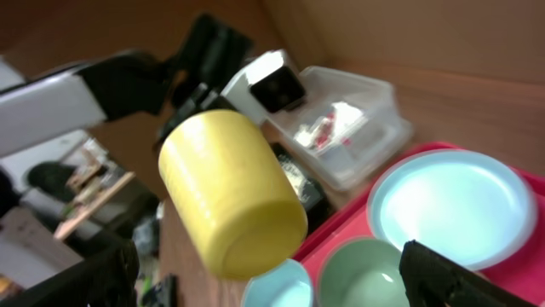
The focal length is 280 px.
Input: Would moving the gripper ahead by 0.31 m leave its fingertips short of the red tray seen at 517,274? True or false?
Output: false
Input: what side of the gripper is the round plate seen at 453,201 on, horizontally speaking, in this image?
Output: right
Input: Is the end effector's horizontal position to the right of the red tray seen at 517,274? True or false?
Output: false
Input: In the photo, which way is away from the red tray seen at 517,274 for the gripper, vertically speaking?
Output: up
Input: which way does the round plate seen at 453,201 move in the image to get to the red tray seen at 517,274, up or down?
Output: down
